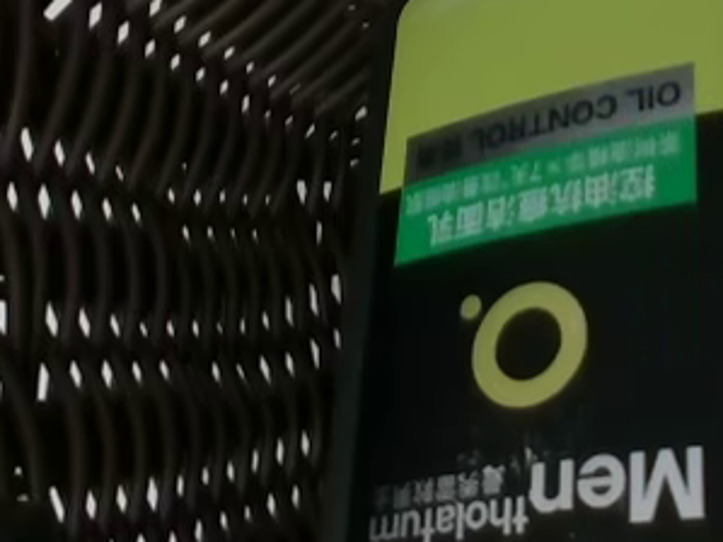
how far is the point at (136,88) from the point at (170,424) in real life
Give it in cm. A rough figure will do. Just the number.
Answer: 5
How far does the camera sit from the point at (405,141), in cm? A rough figure will do. Just the number.
Answer: 21
Estimate depth: the point at (35,473). Give it in cm. A rough figure will do. Just the number.
Answer: 19
For this image, determine the depth of the point at (170,424). Give it in cm. A rough figure will do. Just the number.
Answer: 22
Distance of the point at (405,141) relative to the point at (562,388), in cm? A rough figure will do. Just the number.
Answer: 5
dist the point at (126,511) to the point at (105,248), in cm? A rough figure will do. Just the number.
Answer: 4
Say which is nearer to the lens: the point at (562,388) or the point at (136,88).
Answer: point at (562,388)
